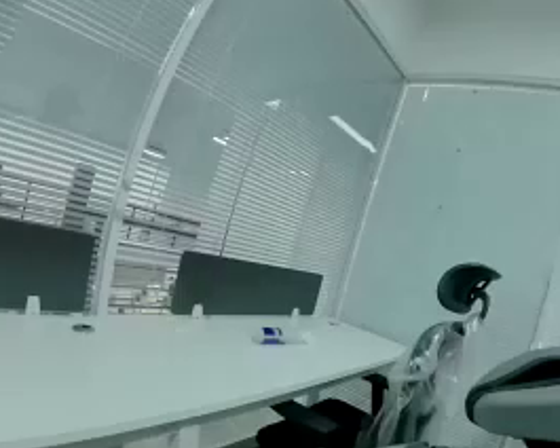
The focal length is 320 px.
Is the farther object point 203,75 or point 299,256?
point 299,256

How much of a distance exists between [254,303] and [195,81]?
0.881 metres

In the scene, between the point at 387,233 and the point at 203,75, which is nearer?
the point at 203,75

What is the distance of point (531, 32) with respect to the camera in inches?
55.35

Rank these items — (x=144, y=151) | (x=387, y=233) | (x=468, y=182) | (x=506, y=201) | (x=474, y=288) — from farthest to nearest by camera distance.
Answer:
(x=387, y=233)
(x=468, y=182)
(x=506, y=201)
(x=144, y=151)
(x=474, y=288)

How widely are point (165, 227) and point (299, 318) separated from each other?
771mm

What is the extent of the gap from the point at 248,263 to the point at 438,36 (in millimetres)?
1838

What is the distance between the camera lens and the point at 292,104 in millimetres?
1446

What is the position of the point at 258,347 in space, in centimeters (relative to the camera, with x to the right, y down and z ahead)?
(-8.9, 40.6, 107.1)

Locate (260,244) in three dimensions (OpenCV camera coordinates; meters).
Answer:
(-0.082, 0.085, 1.449)

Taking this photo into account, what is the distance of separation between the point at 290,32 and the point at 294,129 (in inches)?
16.37

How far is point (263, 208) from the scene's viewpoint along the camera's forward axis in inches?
56.38

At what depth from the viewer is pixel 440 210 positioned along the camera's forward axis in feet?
4.985

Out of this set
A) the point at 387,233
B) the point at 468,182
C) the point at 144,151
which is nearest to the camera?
the point at 144,151

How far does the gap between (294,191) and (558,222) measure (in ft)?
4.068

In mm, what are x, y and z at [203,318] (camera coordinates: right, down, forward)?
(-303, 345, 1265)

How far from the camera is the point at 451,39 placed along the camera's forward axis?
177.3cm

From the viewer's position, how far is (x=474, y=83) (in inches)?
61.87

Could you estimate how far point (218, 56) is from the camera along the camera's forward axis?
119.8 cm

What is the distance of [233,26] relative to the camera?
1.208 m

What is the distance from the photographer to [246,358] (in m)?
0.962

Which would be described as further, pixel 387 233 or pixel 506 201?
pixel 387 233

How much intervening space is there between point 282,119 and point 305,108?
0.143 m
